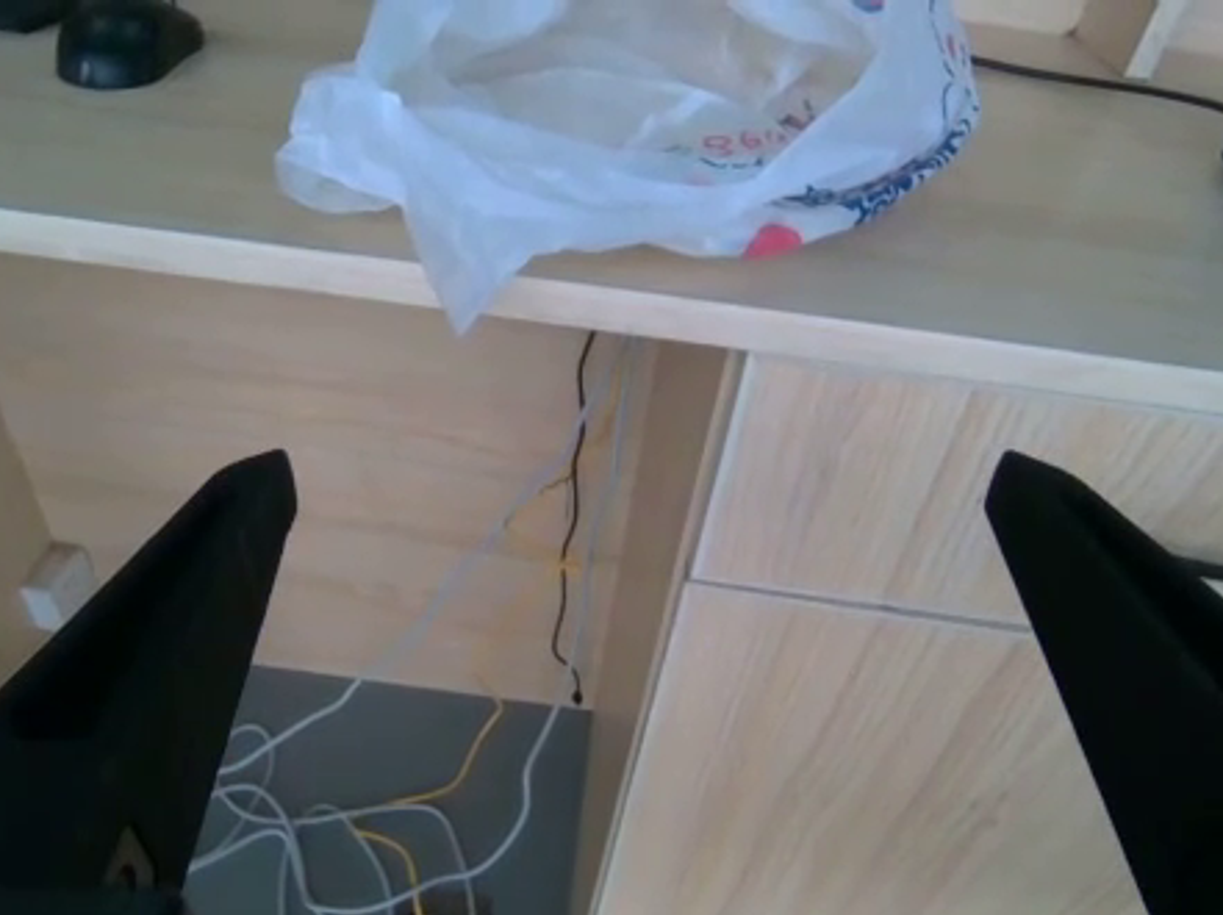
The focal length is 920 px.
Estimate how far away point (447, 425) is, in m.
1.01
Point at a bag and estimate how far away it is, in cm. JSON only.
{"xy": [697, 126], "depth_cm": 45.8}
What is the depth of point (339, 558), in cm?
117.2
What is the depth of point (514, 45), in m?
0.46
